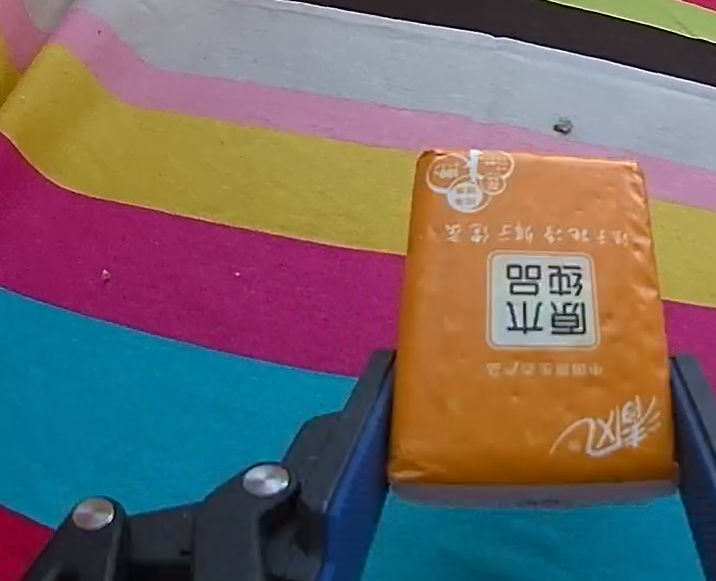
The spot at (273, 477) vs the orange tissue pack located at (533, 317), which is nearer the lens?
The spot at (273, 477)
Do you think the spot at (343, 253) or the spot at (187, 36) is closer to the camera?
The spot at (343, 253)
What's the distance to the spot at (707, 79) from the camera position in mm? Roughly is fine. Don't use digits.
Two hundred forty-nine millimetres
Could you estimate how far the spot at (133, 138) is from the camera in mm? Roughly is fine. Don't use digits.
Two hundred fourteen millimetres
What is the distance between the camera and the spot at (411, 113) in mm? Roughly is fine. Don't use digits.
Two hundred twenty-six millimetres
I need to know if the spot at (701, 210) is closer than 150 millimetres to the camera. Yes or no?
No
